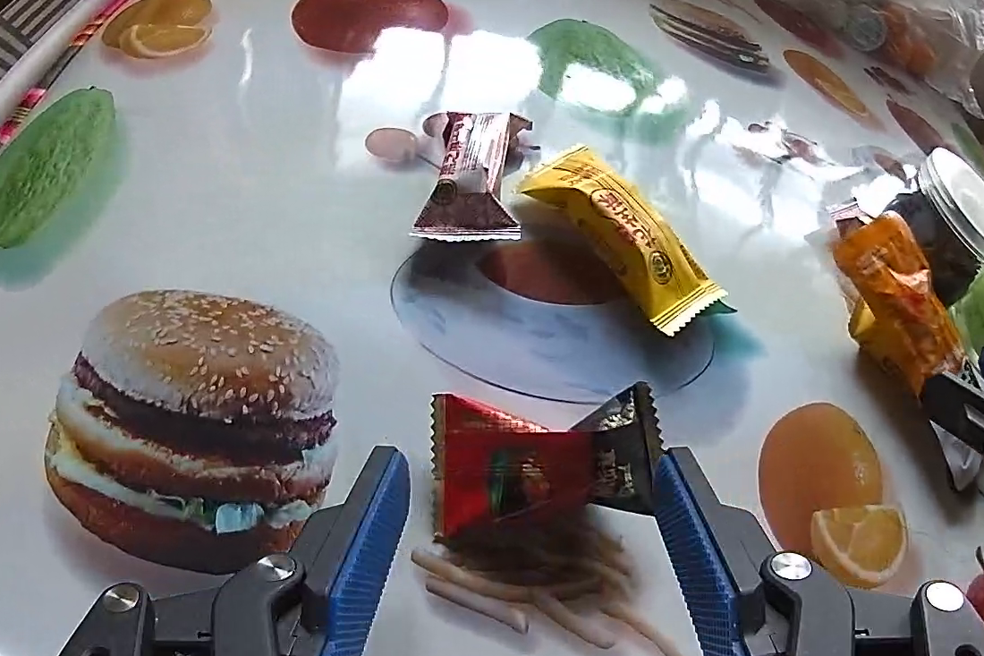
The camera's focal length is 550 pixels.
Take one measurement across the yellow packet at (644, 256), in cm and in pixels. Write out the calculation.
Real size ≈ 7.8 cm
Edges: (550, 162), (701, 313)
Apparent size = √((701 - 550)² + (313 - 162)²) = 214 px
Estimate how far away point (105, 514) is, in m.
0.113
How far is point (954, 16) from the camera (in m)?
0.348
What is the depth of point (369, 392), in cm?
15.2
